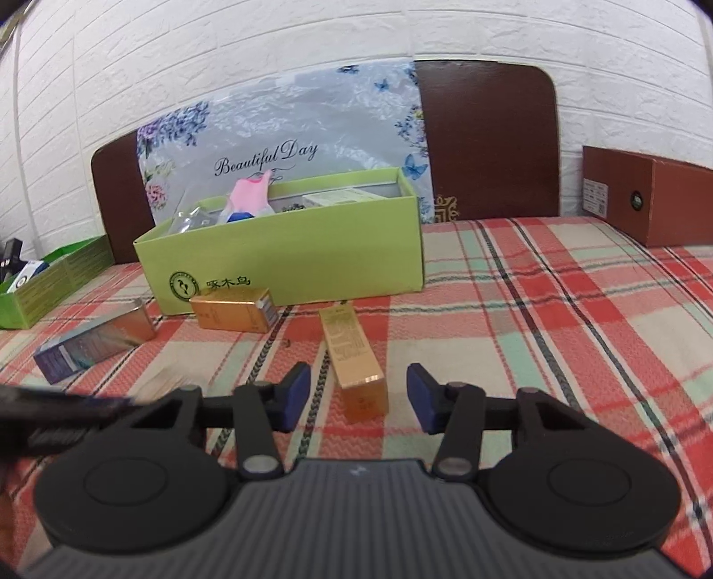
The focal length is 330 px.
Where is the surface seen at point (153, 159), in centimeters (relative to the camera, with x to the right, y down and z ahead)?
(-34.6, -21.9, 45.6)

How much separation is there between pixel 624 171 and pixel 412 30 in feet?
1.14

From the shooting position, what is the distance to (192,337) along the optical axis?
271 millimetres

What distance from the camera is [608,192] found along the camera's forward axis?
1.135 feet

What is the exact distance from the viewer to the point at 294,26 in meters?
0.37

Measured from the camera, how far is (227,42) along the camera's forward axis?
0.39 meters

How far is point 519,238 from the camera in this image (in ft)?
1.16

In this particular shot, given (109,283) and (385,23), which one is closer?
(385,23)

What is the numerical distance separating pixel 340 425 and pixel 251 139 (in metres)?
0.42

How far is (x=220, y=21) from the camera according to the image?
368 millimetres

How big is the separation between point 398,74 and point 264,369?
40.0 cm

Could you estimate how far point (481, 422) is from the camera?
0.07 meters

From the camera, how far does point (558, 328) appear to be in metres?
0.21

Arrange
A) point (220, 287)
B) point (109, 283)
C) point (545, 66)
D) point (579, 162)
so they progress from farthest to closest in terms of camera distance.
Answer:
point (109, 283)
point (579, 162)
point (545, 66)
point (220, 287)

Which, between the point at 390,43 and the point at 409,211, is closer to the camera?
the point at 409,211

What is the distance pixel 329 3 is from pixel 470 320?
18.65 inches

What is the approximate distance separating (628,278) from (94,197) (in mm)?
893

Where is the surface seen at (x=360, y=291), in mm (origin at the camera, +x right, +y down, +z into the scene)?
(3, 3, 288)

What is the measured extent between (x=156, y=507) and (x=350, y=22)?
20.97 inches

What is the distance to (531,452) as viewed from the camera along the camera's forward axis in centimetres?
5.5

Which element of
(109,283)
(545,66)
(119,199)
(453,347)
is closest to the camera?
(453,347)

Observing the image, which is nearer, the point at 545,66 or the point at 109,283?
the point at 545,66

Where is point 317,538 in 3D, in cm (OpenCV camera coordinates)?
(-0.6, 3.7, 3.8)
